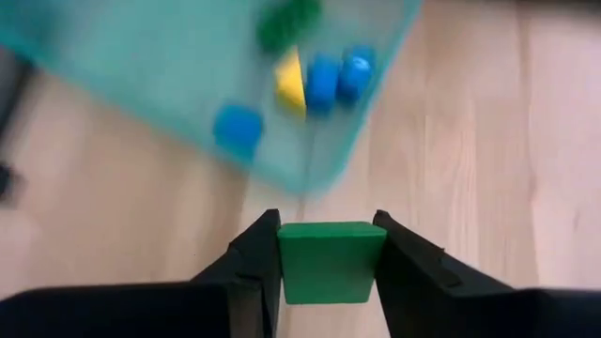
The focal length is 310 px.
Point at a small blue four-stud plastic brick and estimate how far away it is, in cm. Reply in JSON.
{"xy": [358, 66], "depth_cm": 23.4}
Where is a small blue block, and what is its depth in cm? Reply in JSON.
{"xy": [238, 123], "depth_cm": 22.4}
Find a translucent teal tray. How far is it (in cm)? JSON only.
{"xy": [163, 55], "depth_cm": 24.2}
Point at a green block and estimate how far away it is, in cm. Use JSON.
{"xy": [329, 250], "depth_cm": 8.5}
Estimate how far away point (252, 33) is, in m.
0.255
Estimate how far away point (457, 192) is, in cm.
24.0
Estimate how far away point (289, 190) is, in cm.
22.7
